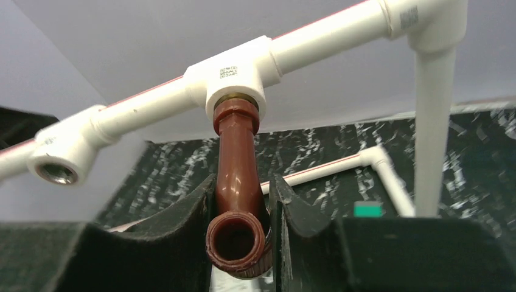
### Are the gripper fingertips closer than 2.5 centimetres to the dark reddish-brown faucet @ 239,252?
No

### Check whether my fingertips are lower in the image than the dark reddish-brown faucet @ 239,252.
No

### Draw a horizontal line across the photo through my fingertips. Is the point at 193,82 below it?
No

